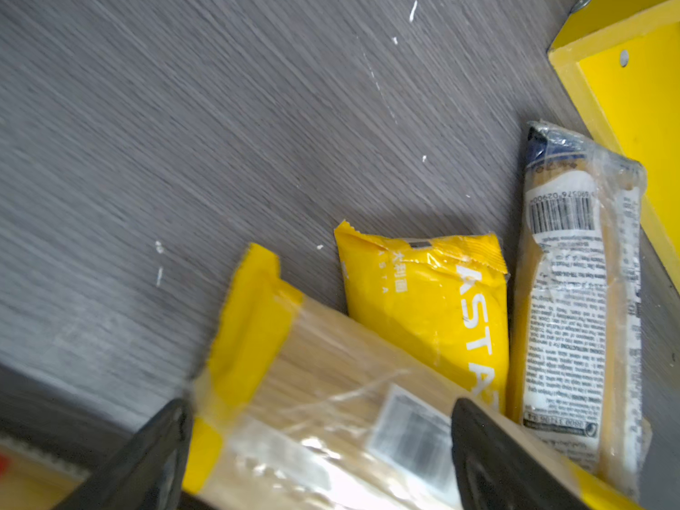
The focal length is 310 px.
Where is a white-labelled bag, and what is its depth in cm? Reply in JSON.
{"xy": [569, 290], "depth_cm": 15.4}
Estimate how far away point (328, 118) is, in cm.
14.2
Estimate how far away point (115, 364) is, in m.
0.121
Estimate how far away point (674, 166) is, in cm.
23.3
